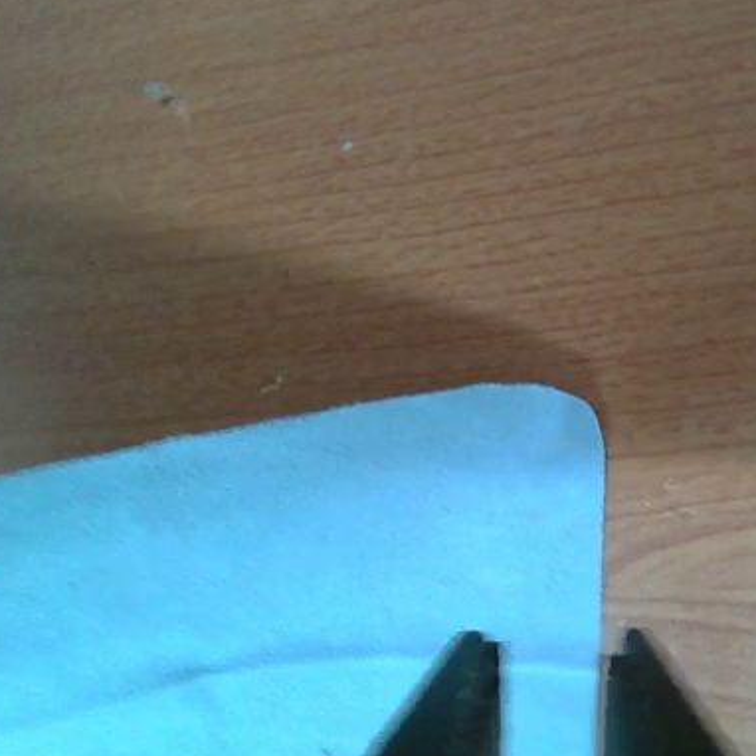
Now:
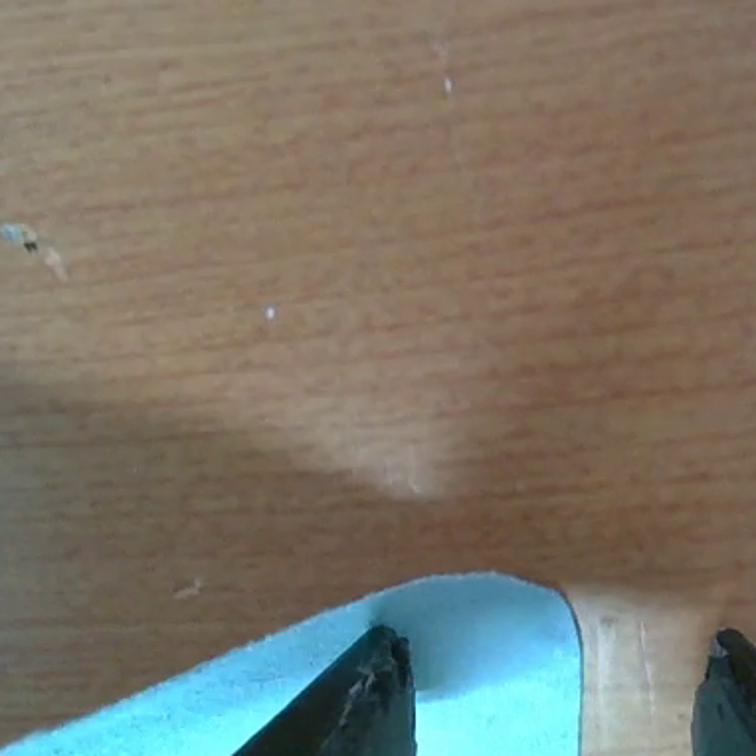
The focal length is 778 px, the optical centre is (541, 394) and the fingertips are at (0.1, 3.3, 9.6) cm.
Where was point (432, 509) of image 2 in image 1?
[468, 303]
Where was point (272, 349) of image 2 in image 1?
[347, 176]
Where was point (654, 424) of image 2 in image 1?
[641, 225]
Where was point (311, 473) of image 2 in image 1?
[374, 279]
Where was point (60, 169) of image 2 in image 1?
[193, 38]
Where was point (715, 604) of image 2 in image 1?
[693, 376]
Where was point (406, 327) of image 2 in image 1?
[451, 153]
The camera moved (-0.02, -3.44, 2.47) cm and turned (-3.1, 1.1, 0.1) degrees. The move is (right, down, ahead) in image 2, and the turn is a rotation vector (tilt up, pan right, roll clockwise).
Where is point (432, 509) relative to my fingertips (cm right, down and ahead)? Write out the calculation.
In image 1: (468, 303)
Lens distortion: small
With the camera's turn undone = (468, 303) rotated by (3.1, -1.1, -0.1) degrees = (452, 260)
Disparity in y = 260 − 509 = -249 px
Pixels from centre = 260 − 394 = -134 px
Depth = (focal length × move down − pixels from centre × move ahead) / disparity = (778 × (-3.44) − (-134) × 2.47) / (-249) = (-2676.32 − (-330.98)) / (-249) = -2345.34 / (-249) = 9.4 cm
Right of the camera = (x − centre x) × depth / focal length = (432 − 541) × 9.4 / 778 = -1.3 cm
Down from the camera = (y − centre y) × depth / focal length = (509 − 394) × 9.4 / 778 = 1.4 cm
Offset = (right, down, depth) − fingertips = (-1.3, 1.4, 9.4) − (0.1, 3.3, 9.6) = (-1.4, -1.9, -0.2) cm
Between the fingers? maybe
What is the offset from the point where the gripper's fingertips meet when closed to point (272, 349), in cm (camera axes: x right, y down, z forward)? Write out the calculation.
In image 1: (347, 176)
Lens distortion: small
With the camera's turn undone = (347, 176) rotated by (3.1, -1.1, -0.1) degrees = (327, 129)
Disparity in y = 129 − 349 = -220 px
Pixels from centre = 129 − 394 = -265 px
Depth = (focal length × move down − pixels from centre × move ahead) / disparity = (778 × (-3.44) − (-265) × 2.47) / (-220) = (-2676.32 − (-654.55)) / (-220) = -2021.77 / (-220) = 9.2 cm
Right of the camera = (x − centre x) × depth / focal length = (272 − 541) × 9.2 / 778 = -3.2 cm
Down from the camera = (y − centre y) × depth / focal length = (349 − 394) × 9.2 / 778 = -0.5 cm
Offset = (right, down, depth) − fingertips = (-3.2, -0.5, 9.2) − (0.1, 3.3, 9.6) = (-3.3, -3.8, -0.4) cm
Between the fingers? no
